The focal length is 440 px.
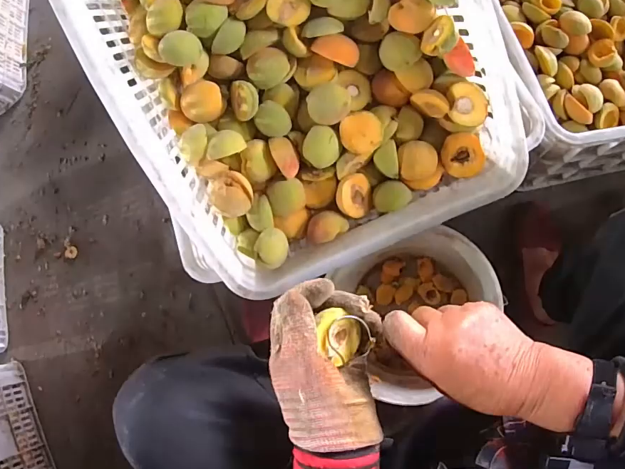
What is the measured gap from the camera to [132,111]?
0.393 meters

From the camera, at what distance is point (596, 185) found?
759mm

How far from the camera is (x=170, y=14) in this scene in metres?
0.390

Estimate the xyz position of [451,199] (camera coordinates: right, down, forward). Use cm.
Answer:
(15.1, -4.1, 46.2)

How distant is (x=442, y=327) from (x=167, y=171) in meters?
0.296

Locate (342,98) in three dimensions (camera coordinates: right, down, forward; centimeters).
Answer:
(3.0, -14.5, 44.8)

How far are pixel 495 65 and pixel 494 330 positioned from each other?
26.3 centimetres

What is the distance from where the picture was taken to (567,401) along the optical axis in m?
0.260

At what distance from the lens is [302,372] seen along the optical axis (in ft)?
0.970

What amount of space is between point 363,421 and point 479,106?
341mm

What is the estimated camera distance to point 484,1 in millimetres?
350

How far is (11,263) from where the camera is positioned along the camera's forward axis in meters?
0.951

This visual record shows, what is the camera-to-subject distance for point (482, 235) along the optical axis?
2.536 feet

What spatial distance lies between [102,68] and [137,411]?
1.033 feet

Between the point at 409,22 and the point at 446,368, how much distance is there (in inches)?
13.62

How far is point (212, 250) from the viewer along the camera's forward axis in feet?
1.467

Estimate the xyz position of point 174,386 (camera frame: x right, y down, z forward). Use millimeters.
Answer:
(-127, 133, 364)
